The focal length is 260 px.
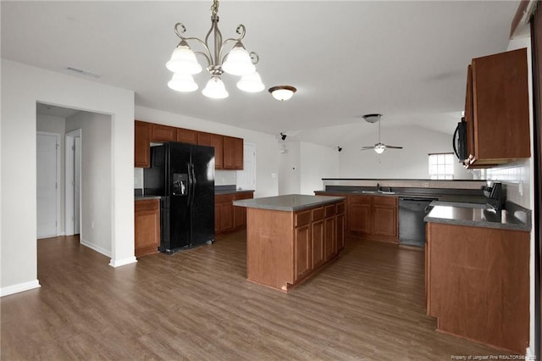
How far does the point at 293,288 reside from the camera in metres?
2.90

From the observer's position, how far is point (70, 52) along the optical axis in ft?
8.50

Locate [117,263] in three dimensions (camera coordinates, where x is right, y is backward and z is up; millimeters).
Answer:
(-2108, -3588, -1144)

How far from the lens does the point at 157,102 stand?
4.36 m

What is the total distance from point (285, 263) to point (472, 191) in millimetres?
4299

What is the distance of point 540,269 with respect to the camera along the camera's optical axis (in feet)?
5.12

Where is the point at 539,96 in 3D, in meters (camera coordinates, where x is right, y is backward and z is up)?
(1.57, -1.53, 0.49)

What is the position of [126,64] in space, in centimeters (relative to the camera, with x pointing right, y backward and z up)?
(-158, -287, 127)

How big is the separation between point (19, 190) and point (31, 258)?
2.55 feet

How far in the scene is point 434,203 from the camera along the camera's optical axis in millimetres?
3332

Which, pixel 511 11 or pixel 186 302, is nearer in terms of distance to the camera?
pixel 511 11

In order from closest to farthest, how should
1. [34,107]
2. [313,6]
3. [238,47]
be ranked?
[238,47] → [313,6] → [34,107]

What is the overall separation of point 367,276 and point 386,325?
1.12 metres

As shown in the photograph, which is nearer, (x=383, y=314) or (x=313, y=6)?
(x=313, y=6)

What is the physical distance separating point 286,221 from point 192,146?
2486 millimetres

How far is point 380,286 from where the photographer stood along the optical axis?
2973 mm

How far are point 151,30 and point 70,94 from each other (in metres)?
1.77

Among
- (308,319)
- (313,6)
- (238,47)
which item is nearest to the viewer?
(238,47)

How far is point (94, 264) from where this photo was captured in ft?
11.9

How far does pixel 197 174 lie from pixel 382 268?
326 centimetres

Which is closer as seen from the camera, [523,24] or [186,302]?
[523,24]

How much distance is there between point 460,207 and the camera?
2.91 meters

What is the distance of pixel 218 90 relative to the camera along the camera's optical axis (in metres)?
1.85
